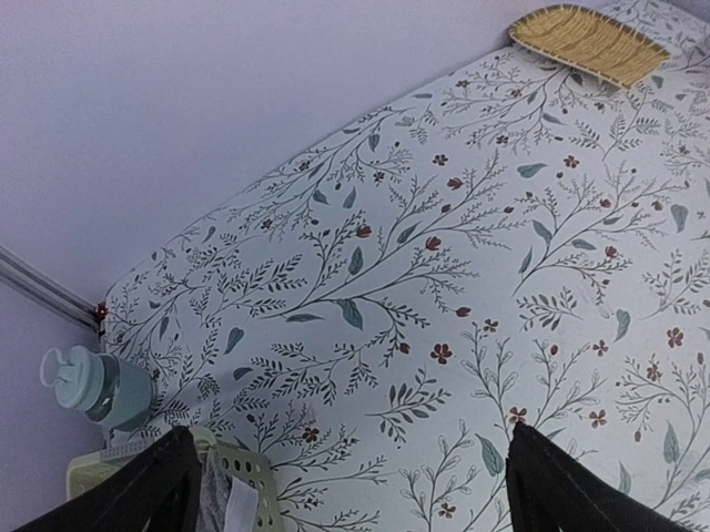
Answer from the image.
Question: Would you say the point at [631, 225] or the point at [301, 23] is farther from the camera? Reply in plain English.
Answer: Looks like the point at [301, 23].

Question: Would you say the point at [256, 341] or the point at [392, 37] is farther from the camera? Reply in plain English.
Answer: Looks like the point at [392, 37].

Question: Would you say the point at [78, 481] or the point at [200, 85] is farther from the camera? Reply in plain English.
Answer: Looks like the point at [200, 85].

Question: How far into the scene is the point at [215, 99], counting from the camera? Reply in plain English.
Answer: 393 mm from the camera.

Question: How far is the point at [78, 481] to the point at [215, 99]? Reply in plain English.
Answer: approx 439 mm

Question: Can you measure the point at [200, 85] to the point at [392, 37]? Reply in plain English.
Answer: 241 mm

